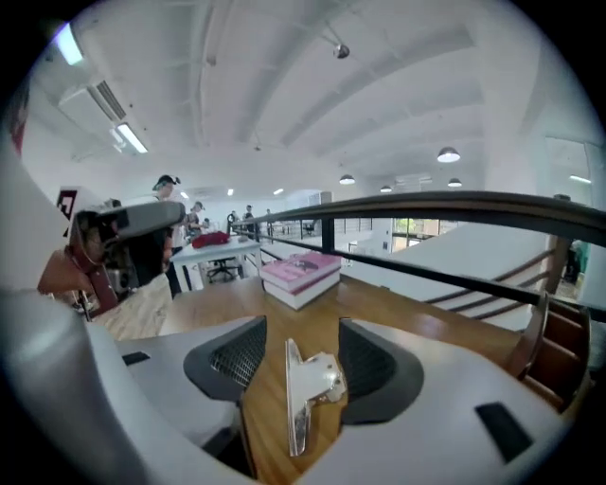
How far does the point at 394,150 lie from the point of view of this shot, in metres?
About 4.019 m.
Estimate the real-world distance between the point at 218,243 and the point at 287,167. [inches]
About 166.1 in.
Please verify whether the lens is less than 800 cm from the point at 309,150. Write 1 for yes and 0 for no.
1
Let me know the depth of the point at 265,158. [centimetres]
It's roughly 414.1 cm from the lens.
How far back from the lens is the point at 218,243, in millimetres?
1396 mm.
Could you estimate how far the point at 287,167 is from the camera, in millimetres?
Close to 4612 mm.
